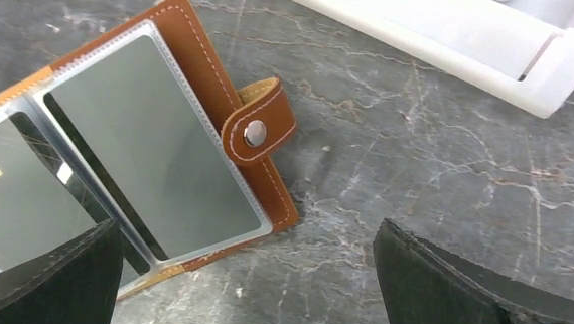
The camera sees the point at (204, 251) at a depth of 188 mm.
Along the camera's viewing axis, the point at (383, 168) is 195 mm out.
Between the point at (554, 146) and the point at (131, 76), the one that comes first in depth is the point at (131, 76).
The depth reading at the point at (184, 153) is 165 mm.
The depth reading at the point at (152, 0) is 242 mm.
